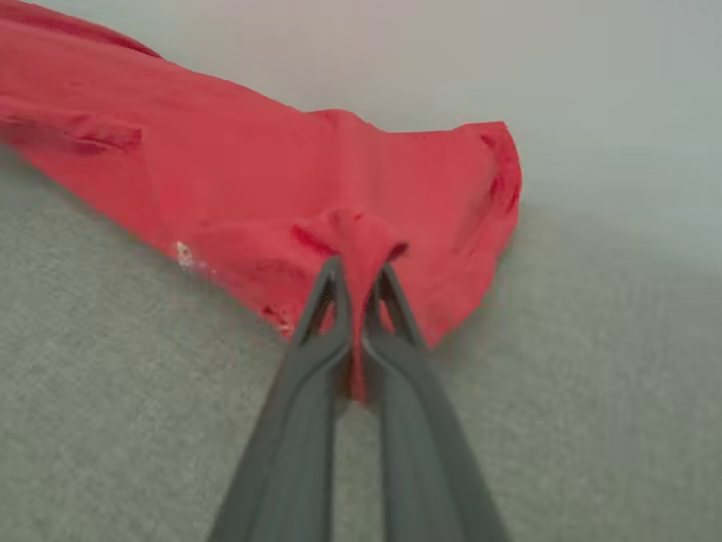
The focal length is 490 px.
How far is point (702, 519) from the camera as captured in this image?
0.599 ft

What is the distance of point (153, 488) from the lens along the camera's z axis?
153 millimetres

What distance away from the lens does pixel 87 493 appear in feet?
0.49

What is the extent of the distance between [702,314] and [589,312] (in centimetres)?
5.5

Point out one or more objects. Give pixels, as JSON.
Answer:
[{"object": "garment", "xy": [191, 157]}]

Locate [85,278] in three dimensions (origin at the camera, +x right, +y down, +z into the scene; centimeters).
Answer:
(-11.6, 0.3, 20.2)

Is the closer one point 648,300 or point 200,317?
point 200,317

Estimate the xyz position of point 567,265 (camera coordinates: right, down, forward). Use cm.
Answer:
(11.0, -0.3, 26.4)

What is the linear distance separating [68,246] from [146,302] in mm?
49

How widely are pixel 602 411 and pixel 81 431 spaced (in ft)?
0.65

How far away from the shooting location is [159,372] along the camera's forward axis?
179 mm

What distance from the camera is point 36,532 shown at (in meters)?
0.14

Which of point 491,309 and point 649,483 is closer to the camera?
point 649,483

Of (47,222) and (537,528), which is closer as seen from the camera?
(537,528)

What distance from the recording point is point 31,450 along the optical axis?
153 mm

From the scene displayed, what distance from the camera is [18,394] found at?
0.536ft

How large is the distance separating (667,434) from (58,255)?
0.883 feet

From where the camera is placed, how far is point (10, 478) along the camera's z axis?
14.6 cm
